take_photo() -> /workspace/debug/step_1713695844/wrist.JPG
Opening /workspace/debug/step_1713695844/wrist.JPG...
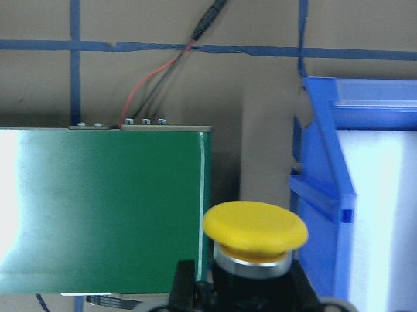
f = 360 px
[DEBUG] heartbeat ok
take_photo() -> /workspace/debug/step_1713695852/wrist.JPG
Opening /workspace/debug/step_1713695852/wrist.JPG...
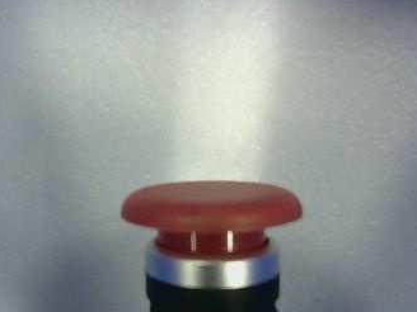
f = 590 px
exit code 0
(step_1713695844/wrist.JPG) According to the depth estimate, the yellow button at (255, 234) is 135 millimetres from the camera.
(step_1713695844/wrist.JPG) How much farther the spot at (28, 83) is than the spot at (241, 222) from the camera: 228 millimetres.
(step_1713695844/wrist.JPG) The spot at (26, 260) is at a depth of 324 millimetres.
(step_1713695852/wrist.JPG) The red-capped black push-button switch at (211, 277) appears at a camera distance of 128 millimetres.
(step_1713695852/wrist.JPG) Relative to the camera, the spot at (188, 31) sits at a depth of 159 millimetres.
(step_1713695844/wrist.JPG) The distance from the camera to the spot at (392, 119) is 349 millimetres.
